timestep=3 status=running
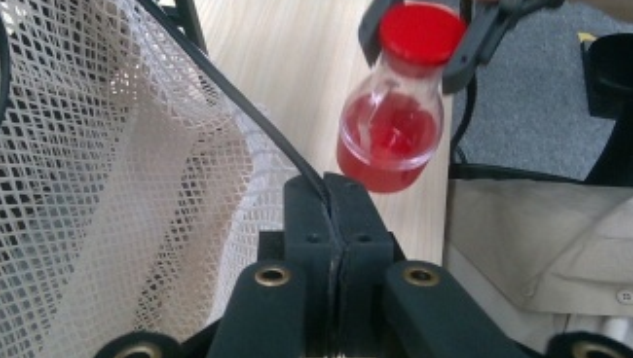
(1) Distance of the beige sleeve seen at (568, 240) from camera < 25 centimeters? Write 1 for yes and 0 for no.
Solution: 0
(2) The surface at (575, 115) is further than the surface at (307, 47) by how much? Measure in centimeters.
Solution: about 80.0 centimeters
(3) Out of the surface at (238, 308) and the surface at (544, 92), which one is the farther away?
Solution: the surface at (544, 92)
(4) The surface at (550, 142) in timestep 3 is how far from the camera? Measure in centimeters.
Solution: about 123.0 centimeters
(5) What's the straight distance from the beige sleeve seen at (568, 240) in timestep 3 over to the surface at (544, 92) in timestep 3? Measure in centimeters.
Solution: about 103.4 centimeters
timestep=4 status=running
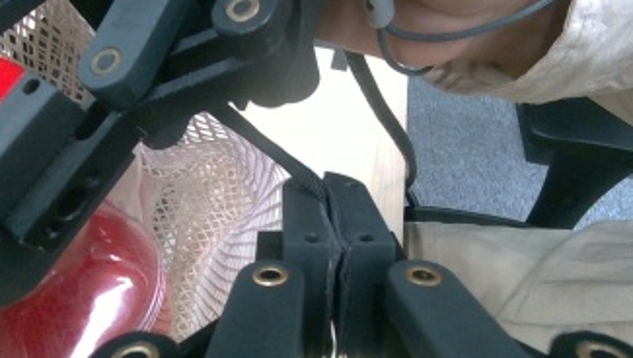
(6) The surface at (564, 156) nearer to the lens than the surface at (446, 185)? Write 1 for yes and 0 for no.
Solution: 1
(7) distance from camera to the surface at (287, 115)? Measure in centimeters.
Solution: about 48.3 centimeters
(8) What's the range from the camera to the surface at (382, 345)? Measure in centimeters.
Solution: about 10.1 centimeters
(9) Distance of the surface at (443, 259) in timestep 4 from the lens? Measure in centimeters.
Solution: about 48.0 centimeters
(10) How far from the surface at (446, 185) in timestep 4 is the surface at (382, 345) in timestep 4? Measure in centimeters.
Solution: about 123.6 centimeters
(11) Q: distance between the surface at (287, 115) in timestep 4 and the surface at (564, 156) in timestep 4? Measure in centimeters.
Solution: about 34.2 centimeters
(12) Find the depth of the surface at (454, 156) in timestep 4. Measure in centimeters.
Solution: about 134.8 centimeters
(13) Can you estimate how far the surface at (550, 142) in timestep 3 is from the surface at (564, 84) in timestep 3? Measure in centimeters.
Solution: about 23.2 centimeters
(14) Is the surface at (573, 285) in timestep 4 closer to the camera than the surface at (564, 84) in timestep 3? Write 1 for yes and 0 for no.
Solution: 1
